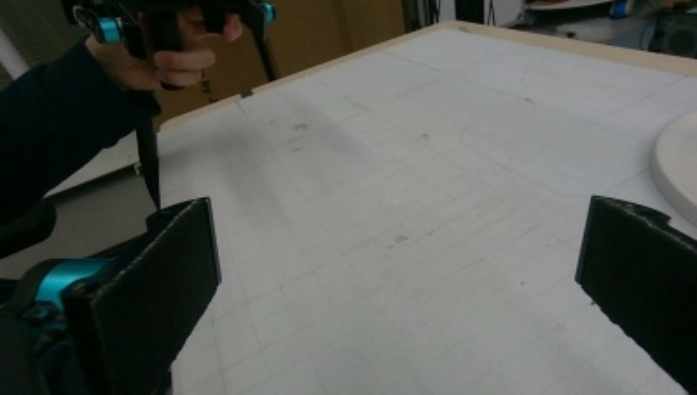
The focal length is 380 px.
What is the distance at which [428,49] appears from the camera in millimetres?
577

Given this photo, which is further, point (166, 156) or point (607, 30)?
point (607, 30)

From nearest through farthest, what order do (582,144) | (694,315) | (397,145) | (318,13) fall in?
1. (694,315)
2. (582,144)
3. (397,145)
4. (318,13)

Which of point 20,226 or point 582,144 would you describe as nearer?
point 582,144

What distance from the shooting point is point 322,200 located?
1.070 feet

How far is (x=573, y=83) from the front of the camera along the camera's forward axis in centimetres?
39.5

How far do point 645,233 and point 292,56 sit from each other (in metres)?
1.475

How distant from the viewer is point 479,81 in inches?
17.64

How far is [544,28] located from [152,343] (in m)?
2.692

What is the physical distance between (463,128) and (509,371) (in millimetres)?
246

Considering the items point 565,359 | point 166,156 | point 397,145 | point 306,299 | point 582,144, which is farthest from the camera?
point 166,156

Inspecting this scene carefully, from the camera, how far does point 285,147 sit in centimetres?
41.9

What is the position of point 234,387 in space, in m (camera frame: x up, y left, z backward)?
(-0.102, 0.061, -0.205)

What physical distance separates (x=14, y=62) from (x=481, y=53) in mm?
2191

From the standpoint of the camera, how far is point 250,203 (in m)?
0.346

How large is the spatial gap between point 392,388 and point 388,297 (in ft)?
0.180

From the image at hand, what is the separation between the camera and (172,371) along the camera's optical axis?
222 mm

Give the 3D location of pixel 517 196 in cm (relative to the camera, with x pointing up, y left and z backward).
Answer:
(0.1, -12.4, -27.4)

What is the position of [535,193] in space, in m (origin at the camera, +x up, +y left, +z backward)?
(0.003, -0.136, -0.274)

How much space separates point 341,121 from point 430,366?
31.0 centimetres

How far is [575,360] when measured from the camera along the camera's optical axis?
176 mm

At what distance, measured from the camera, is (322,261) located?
267 mm

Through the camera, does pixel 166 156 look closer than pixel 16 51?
Yes
